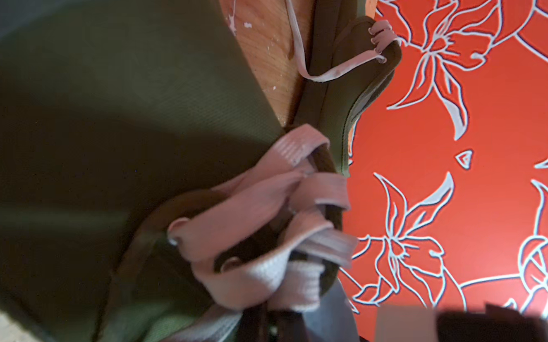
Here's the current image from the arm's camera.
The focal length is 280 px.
Q1. Compared with the point at <317, 105>, is the point at <302, 302> closer to the camera?
A1. Yes

Q2. I'd like the distance from the camera to the point at <453, 65>. Roughly is fine. Answer in a sentence.
A2. From where the picture was taken, the point at <453, 65> is about 0.64 m away.

Q3. Farther one, the point at <290, 101> or the point at <392, 288>? Answer in a sentence.
A3. As for the point at <290, 101> and the point at <392, 288>, the farther away is the point at <392, 288>.

Q4. What's the depth to the point at <540, 324>? Roughly is fine. Answer in a sentence.
A4. Along the camera's viewing axis, the point at <540, 324> is 0.08 m out.

Q5. What's the depth to the point at <468, 41>? Roughly is fine. Answer in a sentence.
A5. From the viewpoint of this photo, the point at <468, 41> is 0.62 m away.

